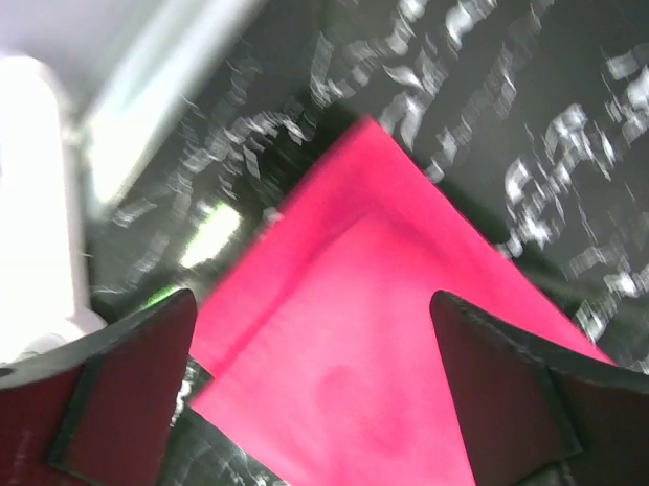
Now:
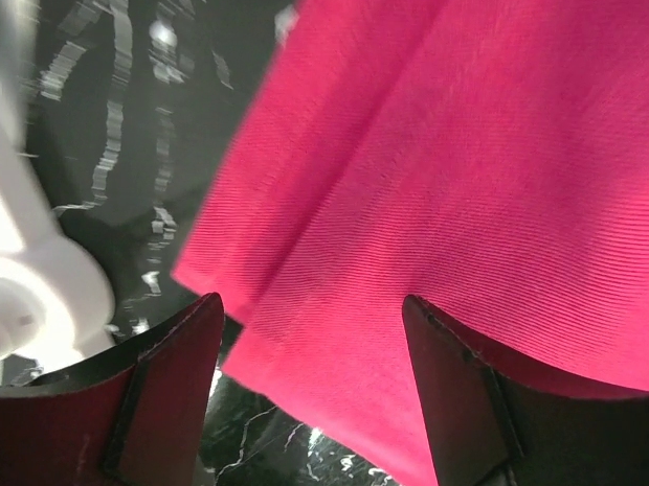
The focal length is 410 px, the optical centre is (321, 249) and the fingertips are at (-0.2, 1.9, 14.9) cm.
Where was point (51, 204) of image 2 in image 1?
[90, 287]
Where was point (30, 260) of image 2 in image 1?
[76, 322]
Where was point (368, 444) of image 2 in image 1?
[281, 465]
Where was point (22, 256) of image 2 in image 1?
[72, 319]
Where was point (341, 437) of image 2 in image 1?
[265, 458]
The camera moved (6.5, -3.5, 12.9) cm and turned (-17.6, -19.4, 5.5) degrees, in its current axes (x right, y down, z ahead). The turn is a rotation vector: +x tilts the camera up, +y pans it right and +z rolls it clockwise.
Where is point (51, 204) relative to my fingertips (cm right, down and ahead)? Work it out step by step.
In image 1: (90, 287)
Lens distortion: small
Without the rotation = (90, 287) rotated by (17.6, 19.4, -5.5) degrees = (246, 175)
Shift in x = 246 - 51 = 195 px
Pixels from centre = 246 - 321 = -75 px
Depth = (focal length * move right - pixels from centre * move ahead) / shift = (410 * 6.5 - (-75) * 12.9) / 195 = (2665 - (-967.5)) / 195 = 3632.5 / 195 = 18.6 cm
Right of the camera: about -12.4 cm
Down from the camera: about -2.1 cm
From the fingertips = (right, down, depth) - fingertips = (-12.4, -2.1, 18.6) - (-0.2, 1.9, 14.9) = (-12.2, -4.0, 3.7) cm
If I closed now, would that point be between the fingertips? no
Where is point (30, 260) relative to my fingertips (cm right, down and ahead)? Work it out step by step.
In image 1: (76, 322)
Lens distortion: small
Without the rotation = (76, 322) rotated by (17.6, 19.4, -5.5) degrees = (241, 207)
Shift in x = 241 - 30 = 211 px
Pixels from centre = 241 - 321 = -80 px
Depth = (focal length * move right - pixels from centre * move ahead) / shift = (410 * 6.5 - (-80) * 12.9) / 211 = (2665 - (-1032)) / 211 = 3697 / 211 = 17.5 cm
Right of the camera: about -12.6 cm
Down from the camera: about 0.5 cm
From the fingertips = (right, down, depth) - fingertips = (-12.6, 0.5, 17.5) - (-0.2, 1.9, 14.9) = (-12.4, -1.4, 2.6) cm
If I closed now, would that point be between the fingertips? no
